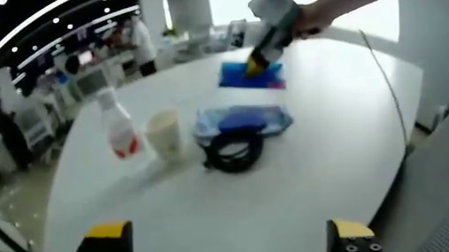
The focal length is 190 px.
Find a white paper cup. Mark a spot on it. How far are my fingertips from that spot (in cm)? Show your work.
Where the fingertips would meet: pixel (223, 217), depth ~ 12.4 cm
White paper cup: pixel (161, 133), depth ~ 30.2 cm
Ahead = object depth - fingertip depth = 30.2 - 12.4 = 17.8 cm
Right of the fingertips ~ -10.8 cm
Down from the fingertips ~ -7.0 cm
Straight-line distance = sqrt(ahead**2 + right**2 + down**2) = sqrt(17.8**2 + (-10.8)**2 + (-7.0)**2) = 22.0 cm
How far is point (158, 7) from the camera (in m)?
4.170
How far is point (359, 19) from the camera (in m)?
1.479
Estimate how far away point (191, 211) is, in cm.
26.3
